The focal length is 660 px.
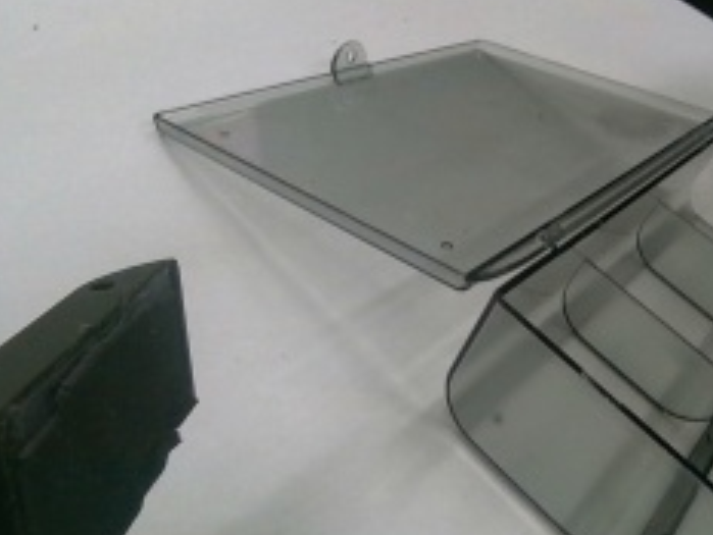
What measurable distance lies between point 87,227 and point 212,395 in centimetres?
6.1

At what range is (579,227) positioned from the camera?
0.17 m

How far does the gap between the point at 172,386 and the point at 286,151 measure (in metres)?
0.15

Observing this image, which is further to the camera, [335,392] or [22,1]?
[22,1]

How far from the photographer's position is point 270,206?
8.28 inches

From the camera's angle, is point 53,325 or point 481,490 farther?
point 481,490

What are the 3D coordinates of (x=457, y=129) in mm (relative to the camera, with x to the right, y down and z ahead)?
(43, -57, 274)

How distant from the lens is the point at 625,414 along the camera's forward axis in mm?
129

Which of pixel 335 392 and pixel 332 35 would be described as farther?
pixel 332 35

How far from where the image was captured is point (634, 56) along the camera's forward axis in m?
0.40

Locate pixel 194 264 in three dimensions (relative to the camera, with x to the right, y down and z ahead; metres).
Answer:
(-0.043, -0.001, 0.187)

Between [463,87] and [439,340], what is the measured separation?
0.510 feet

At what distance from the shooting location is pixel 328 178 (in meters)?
0.23

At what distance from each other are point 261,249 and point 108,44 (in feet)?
0.35

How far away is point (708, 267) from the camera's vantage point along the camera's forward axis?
0.832 feet

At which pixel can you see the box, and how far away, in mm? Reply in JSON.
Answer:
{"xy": [638, 368], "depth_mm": 202}

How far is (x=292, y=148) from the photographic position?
0.23m

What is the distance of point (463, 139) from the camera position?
0.27 m
